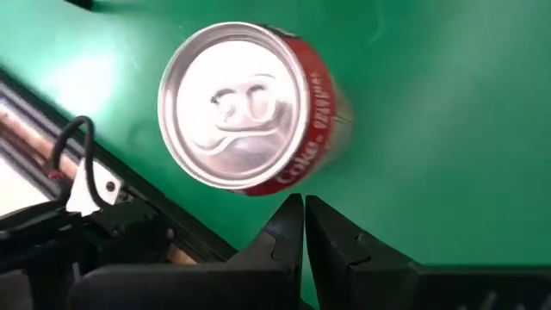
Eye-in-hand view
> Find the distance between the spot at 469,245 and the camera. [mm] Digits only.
183
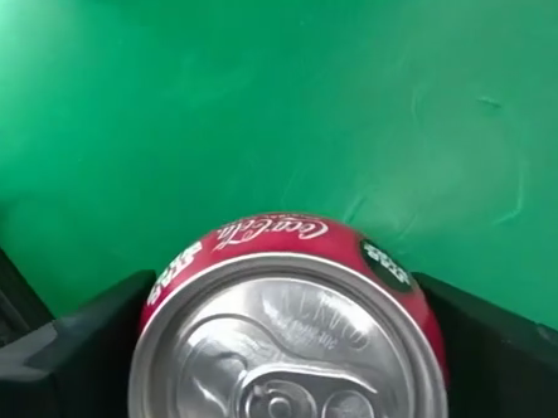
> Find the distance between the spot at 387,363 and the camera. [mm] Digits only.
75
